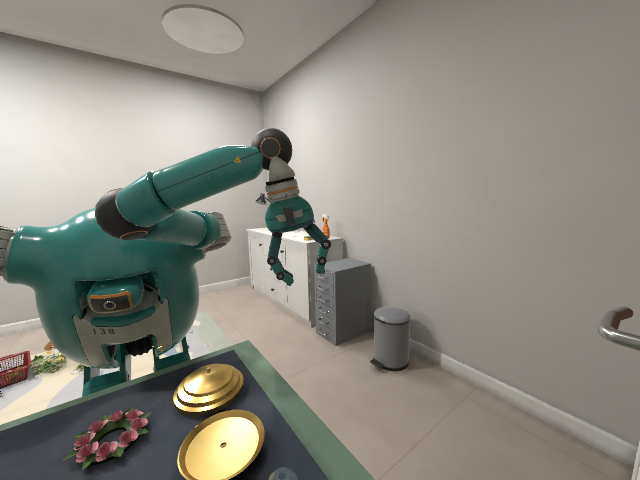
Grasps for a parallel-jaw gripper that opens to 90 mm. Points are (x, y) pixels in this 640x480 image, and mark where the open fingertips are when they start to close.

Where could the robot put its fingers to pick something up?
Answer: [[55, 465], [106, 440]]

